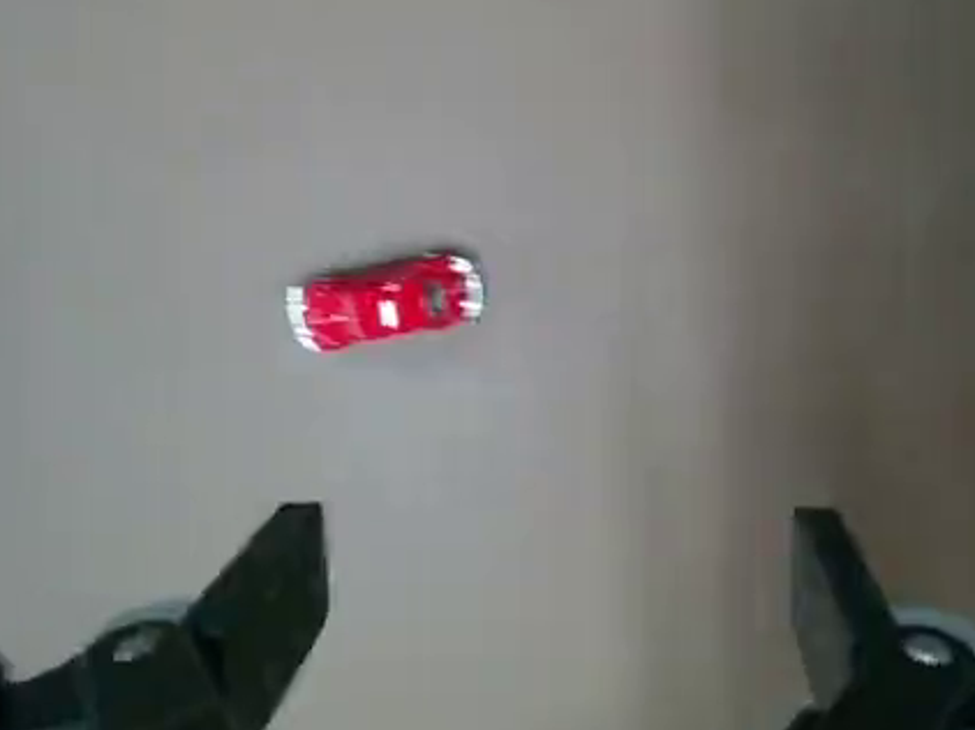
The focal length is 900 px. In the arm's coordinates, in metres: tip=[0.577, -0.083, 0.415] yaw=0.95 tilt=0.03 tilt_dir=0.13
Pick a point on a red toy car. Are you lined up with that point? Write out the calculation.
Red toy car: pixel (430, 292)
Going straight down, the gripper lands at: (596, 221)
Offset right in the image ≈ -0.102 m
Offset up in the image ≈ -0.041 m
Image right, in the arm's axes = (cos(yaw), sin(yaw)) = (cos(0.95), sin(0.95)) = (0.582, 0.813)
Image up, in the arm's axes = (-sin(yaw), cos(yaw)) = (-0.813, 0.582)
Move = offset right * image right + offset up * image up = -0.102 * (0.582, 0.813) + (-0.041) * (-0.813, 0.582) = (-0.026, -0.107) m
New position = tip + move = (0.577, -0.083) + (-0.026, -0.107) = (0.551, -0.190) m
Length of the move = sqrt((-0.026)^2 + (-0.107)^2) = 0.110 m
Lined up (within 0.02 m)? 0.110 >= 0.02, so no
